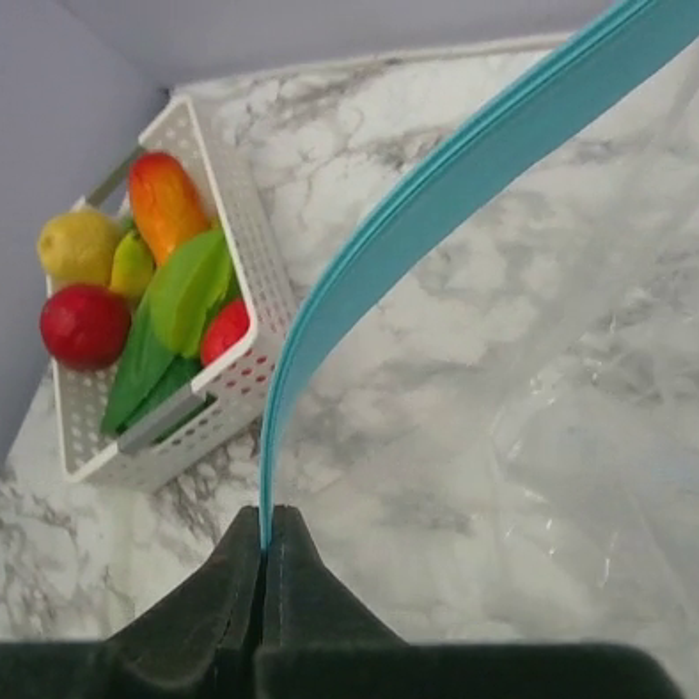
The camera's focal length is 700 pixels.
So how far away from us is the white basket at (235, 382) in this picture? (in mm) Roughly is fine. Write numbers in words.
four hundred eighty-eight millimetres

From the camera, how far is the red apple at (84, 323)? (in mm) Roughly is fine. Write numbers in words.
five hundred fifty-six millimetres

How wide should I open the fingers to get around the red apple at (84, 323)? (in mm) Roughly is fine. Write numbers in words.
sixty-eight millimetres

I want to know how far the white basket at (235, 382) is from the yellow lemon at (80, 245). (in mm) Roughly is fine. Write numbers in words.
two hundred thirty-five millimetres

